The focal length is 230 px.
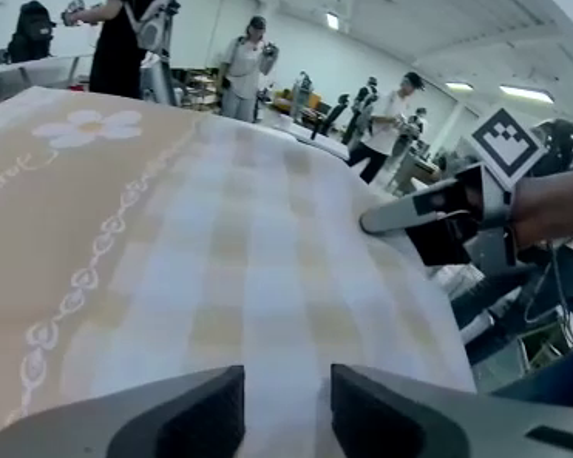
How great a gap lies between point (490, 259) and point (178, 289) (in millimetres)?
262

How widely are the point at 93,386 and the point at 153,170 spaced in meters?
0.166

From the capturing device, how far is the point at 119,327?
0.103m

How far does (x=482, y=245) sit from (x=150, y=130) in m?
0.432

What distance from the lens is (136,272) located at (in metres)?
0.124

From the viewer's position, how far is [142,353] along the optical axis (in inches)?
3.86

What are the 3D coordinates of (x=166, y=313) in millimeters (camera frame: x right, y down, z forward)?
(-66, 45, 113)

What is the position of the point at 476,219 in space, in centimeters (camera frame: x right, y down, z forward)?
(16.9, -1.2, 17.4)

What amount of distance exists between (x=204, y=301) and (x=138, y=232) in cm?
6.8

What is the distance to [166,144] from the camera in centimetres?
28.8

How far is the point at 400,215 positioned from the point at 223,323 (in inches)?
7.25

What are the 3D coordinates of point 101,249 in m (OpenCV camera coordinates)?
(-0.117, 0.011, 0.126)

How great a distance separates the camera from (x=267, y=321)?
0.121m

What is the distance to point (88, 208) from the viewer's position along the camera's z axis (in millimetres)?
141

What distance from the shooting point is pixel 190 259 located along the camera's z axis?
0.137 meters

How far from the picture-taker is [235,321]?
0.387 feet

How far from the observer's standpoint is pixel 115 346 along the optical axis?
96 mm

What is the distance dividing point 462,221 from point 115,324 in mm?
276
